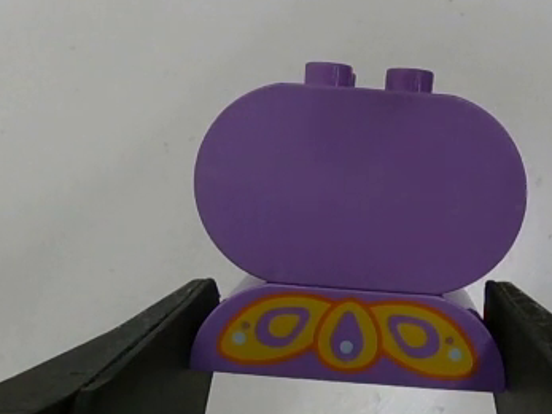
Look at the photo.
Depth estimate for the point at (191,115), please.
I'd estimate 45.2 centimetres.
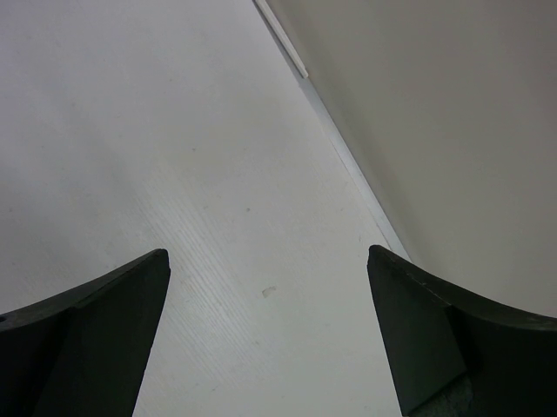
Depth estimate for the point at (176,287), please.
I'd estimate 33.9 centimetres.
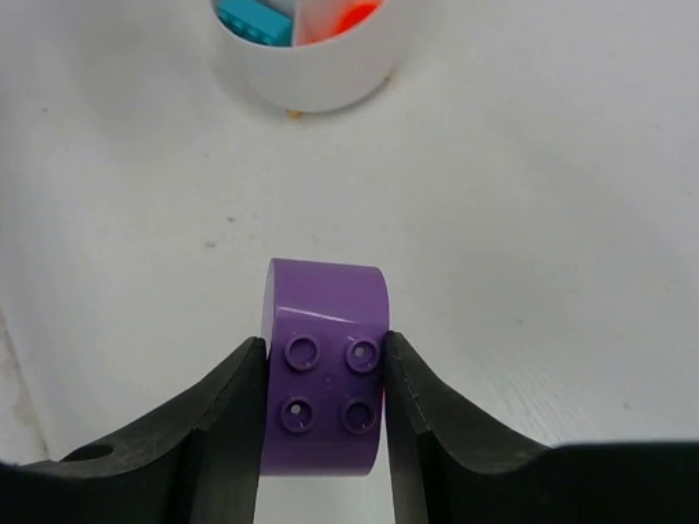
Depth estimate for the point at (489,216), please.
I'd estimate 42.0 centimetres.
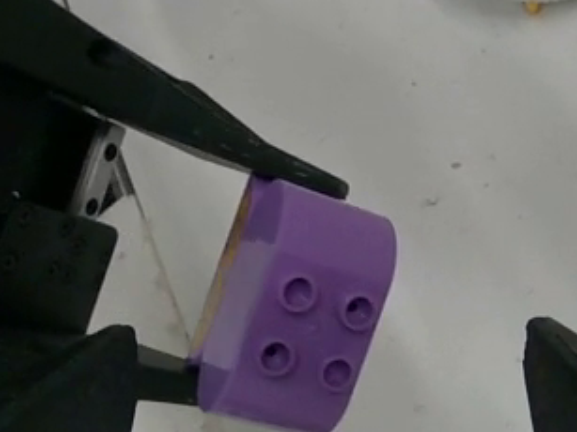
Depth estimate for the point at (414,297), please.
I'd estimate 41.9 centimetres.
